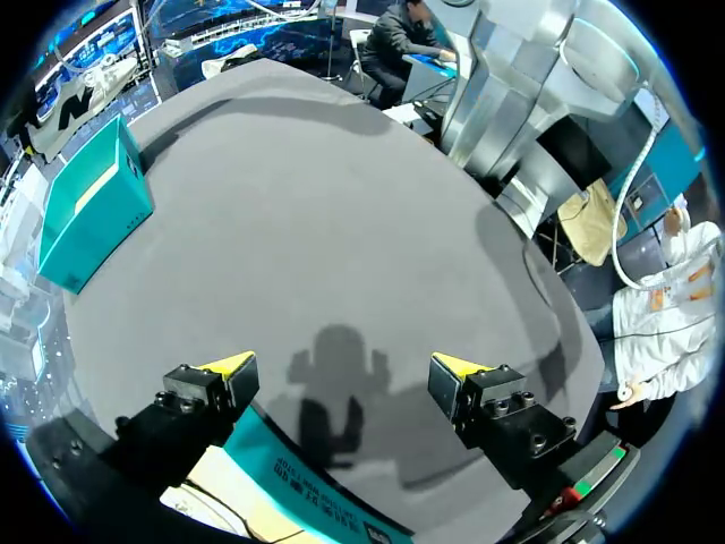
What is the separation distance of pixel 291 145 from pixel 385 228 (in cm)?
27.5

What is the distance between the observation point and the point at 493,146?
2.104 feet

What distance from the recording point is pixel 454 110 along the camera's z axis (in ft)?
2.222

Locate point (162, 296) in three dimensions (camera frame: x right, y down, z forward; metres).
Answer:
(-0.318, 0.041, 0.300)

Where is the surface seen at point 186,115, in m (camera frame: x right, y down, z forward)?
(-0.518, -0.479, 0.477)

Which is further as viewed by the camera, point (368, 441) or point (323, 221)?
point (323, 221)

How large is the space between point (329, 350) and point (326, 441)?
0.132 meters

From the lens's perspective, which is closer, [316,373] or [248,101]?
[316,373]

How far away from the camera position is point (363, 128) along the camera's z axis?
0.497m

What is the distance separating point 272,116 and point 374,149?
28.1 cm

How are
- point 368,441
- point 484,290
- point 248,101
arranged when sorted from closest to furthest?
point 368,441 < point 484,290 < point 248,101

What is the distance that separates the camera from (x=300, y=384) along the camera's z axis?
291 millimetres

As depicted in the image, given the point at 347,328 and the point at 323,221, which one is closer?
the point at 347,328

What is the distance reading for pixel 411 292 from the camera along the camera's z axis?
361 mm

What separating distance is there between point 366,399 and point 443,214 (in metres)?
0.348

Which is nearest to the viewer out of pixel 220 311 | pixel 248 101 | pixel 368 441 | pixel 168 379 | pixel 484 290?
pixel 168 379

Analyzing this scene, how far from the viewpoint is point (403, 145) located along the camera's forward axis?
1.612ft

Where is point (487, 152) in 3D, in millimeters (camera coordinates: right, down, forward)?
(463, -416, 672)

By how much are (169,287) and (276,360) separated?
0.727 ft

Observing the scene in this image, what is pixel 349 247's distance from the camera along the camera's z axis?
0.376m

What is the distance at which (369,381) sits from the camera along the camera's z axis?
305 millimetres

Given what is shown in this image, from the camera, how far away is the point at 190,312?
0.301m

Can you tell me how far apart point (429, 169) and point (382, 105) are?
4.698 ft
